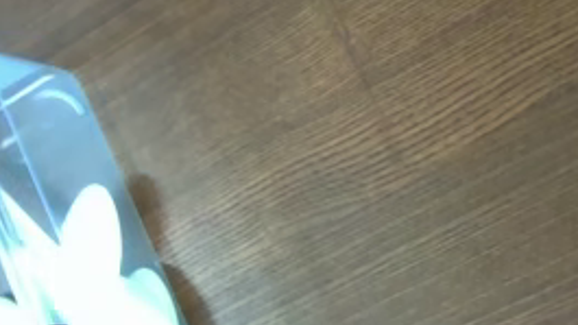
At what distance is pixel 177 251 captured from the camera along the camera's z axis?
0.371 meters

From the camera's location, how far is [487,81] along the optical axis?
1.014 ft

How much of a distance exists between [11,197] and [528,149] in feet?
0.891

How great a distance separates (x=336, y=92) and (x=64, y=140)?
150mm

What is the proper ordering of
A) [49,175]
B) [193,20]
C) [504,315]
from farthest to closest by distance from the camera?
1. [49,175]
2. [193,20]
3. [504,315]

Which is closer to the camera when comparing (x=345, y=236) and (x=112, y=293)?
(x=345, y=236)

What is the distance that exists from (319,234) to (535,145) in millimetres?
109

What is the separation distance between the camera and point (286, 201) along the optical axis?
1.141 feet

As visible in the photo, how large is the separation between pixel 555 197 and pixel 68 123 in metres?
0.251

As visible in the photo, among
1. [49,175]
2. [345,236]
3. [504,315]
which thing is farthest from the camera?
[49,175]

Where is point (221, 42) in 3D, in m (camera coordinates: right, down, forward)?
(-0.032, -0.060, 0.364)

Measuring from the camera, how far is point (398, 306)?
32.5 centimetres

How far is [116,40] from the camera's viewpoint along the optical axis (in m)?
0.388

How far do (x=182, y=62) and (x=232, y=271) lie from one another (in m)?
0.107

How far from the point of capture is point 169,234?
0.373m

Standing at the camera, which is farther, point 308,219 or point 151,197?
point 151,197

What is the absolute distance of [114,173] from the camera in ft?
1.267

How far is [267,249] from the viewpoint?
352 millimetres

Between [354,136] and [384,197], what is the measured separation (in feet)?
0.106

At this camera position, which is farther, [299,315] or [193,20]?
[193,20]

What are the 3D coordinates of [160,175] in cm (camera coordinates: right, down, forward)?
(-6.2, 0.6, 37.6)

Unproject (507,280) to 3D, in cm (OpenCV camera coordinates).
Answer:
(9.6, 5.2, 30.5)

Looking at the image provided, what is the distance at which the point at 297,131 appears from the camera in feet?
1.135
